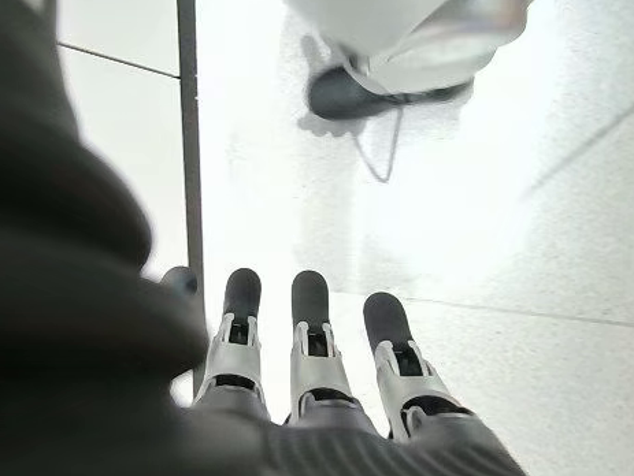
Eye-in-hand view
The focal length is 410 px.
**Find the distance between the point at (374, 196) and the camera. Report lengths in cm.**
57.1 cm, roughly.

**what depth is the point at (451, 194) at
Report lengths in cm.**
Somewhere near 55.9 cm.

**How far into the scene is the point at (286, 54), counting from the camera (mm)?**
Roughly 550 mm from the viewpoint.

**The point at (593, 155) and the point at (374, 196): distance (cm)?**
About 23.5 cm.

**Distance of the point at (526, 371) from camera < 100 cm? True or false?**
true

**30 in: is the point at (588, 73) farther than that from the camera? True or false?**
false

